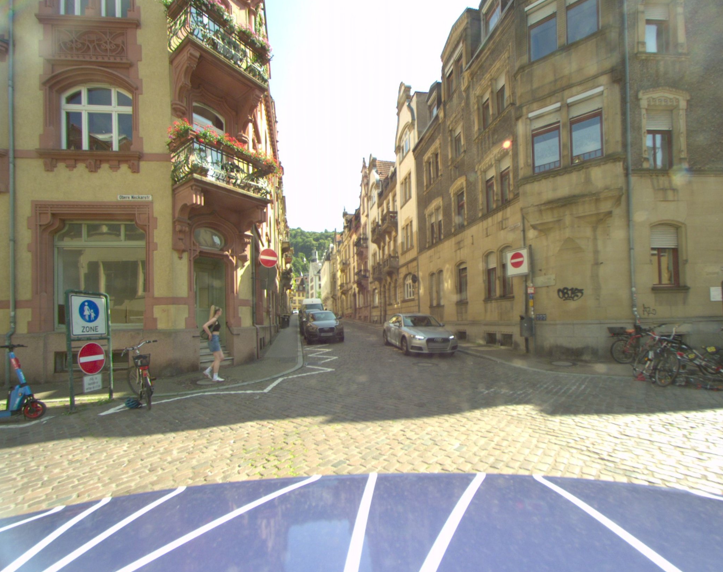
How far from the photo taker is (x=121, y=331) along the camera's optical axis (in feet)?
27.7

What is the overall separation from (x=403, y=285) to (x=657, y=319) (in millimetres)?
15541

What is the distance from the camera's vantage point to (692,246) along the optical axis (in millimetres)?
9039

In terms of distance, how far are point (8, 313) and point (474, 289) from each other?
1464 centimetres

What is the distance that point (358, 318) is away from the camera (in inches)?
1596

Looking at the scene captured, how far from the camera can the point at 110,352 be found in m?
8.07

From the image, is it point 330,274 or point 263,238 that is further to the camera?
point 330,274

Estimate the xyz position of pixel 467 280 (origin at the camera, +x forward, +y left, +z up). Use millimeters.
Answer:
(14368, -4873, 220)

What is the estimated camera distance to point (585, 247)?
8900mm

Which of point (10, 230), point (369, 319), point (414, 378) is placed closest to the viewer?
point (414, 378)

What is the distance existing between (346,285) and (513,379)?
44196 mm

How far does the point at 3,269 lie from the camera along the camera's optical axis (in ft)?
27.0

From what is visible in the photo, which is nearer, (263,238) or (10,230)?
(10,230)

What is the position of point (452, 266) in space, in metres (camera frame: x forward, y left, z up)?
(15.86, -4.58, 0.92)

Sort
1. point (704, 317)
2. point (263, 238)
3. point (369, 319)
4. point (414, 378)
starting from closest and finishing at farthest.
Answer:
point (414, 378)
point (704, 317)
point (263, 238)
point (369, 319)

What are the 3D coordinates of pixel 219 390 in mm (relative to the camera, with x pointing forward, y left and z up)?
(7373, 3283, -2429)

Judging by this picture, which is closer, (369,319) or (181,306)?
(181,306)

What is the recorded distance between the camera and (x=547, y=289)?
31.6 ft

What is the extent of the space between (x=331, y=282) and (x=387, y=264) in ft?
159

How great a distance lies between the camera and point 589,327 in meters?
8.67

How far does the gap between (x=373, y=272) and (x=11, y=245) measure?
23.5m

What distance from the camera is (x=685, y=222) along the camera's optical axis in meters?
9.09

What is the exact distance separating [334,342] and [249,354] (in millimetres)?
6847
